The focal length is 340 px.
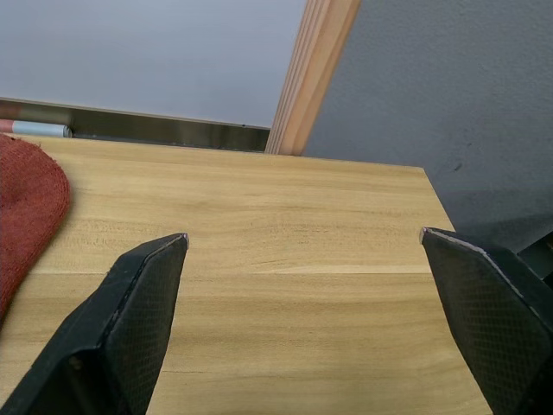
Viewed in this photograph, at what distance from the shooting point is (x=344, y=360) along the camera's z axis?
0.528 feet

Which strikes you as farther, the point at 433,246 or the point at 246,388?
the point at 246,388

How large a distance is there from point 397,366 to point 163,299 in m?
0.131

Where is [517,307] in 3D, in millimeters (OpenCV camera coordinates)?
(47, 20, 65)

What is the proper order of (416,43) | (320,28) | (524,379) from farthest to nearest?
1. (416,43)
2. (320,28)
3. (524,379)

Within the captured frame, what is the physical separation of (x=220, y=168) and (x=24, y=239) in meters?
0.117

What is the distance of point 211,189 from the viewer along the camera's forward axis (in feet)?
0.712

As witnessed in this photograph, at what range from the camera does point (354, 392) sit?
152 mm

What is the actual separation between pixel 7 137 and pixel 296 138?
0.686 feet

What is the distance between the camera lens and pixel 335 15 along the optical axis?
9.01 inches

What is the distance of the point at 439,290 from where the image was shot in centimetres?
9.8

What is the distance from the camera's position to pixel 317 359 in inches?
6.25

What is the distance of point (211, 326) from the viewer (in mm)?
159

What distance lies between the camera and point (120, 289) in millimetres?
67

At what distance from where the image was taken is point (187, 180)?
218 mm

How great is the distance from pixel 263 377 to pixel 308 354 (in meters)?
0.024

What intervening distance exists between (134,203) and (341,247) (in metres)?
0.126

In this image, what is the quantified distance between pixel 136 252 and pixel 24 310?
0.370 feet

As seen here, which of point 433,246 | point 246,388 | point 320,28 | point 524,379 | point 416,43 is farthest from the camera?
point 416,43

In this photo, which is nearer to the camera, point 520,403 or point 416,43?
point 520,403

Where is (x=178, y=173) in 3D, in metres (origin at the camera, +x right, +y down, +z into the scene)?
(-0.064, -0.021, 0.220)

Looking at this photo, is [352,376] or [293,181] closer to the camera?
[352,376]

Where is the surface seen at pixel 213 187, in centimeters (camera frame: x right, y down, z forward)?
(-4.0, -1.1, 21.8)
